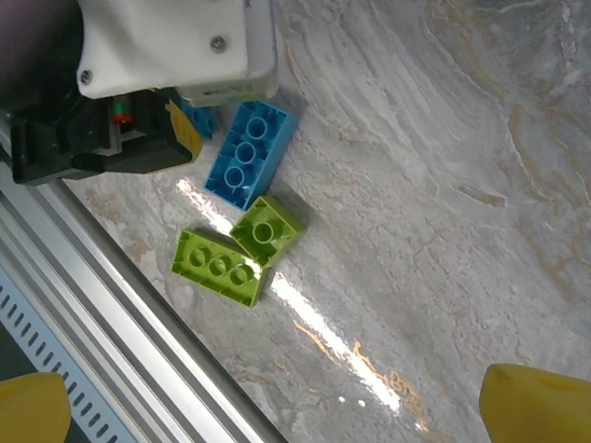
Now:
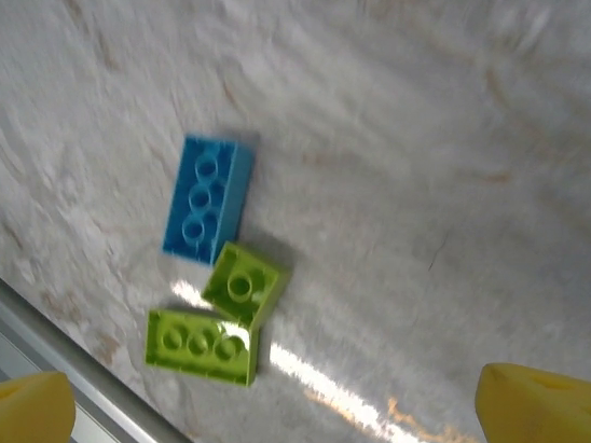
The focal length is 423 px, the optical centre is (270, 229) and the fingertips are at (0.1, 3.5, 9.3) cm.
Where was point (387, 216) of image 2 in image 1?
[395, 205]
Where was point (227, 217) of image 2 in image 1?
[264, 173]
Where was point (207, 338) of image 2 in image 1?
[225, 264]
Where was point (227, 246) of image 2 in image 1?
[260, 199]
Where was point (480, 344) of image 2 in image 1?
[436, 319]
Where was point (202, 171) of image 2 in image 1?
[252, 129]
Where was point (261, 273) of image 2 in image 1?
[281, 226]
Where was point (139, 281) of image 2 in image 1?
[176, 202]
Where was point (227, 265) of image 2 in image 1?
[256, 213]
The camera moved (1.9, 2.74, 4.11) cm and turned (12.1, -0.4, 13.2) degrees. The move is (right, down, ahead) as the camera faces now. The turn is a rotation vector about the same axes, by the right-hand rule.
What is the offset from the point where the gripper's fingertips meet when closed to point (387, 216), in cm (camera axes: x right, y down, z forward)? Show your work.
In image 1: (395, 205)
Lens distortion: small
Corrected for the turn = (395, 205) rotated by (-12.1, 0.4, -13.2) degrees = (400, 265)
Parallax in y = 265 − 216 = 49 px
Pixels from centre = 265 − 229 = 36 px
Depth = (focal length × move down − pixels from centre × move ahead) / parallax = (423 × 2.74 − 36 × 4.11) / 49 = (1159.02 − 147.96) / 49 = 1011.06 / 49 = 20.6 cm
Right of the camera = (x − centre x) × depth / focal length = (387 − 270) × 20.6 / 423 = 5.7 cm
Down from the camera = (y − centre y) × depth / focal length = (216 − 229) × 20.6 / 423 = -0.6 cm
Offset = (right, down, depth) − fingertips = (5.7, -0.6, 20.6) − (0.1, 3.5, 9.3) = (5.6, -4.1, 11.3) cm
Is that point where the fingertips would close? no
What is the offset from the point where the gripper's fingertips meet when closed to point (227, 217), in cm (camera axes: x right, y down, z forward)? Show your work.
In image 1: (264, 173)
Lens distortion: small
Corrected for the turn = (264, 173) rotated by (-12.1, 0.4, -13.2) degrees = (265, 264)
Parallax in y = 264 − 217 = 47 px
Pixels from centre = 264 − 229 = 35 px
Depth = (focal length × move down − pixels from centre × move ahead) / parallax = (423 × 2.74 − 35 × 4.11) / 47 = (1159.02 − 143.85) / 47 = 1015.17 / 47 = 21.6 cm
Right of the camera = (x − centre x) × depth / focal length = (227 − 270) × 21.6 / 423 = -2.2 cm
Down from the camera = (y − centre y) × depth / focal length = (217 − 229) × 21.6 / 423 = -0.6 cm
Offset = (right, down, depth) − fingertips = (-2.2, -0.6, 21.6) − (0.1, 3.5, 9.3) = (-2.3, -4.1, 12.3) cm
Is that point where the fingertips would close? no
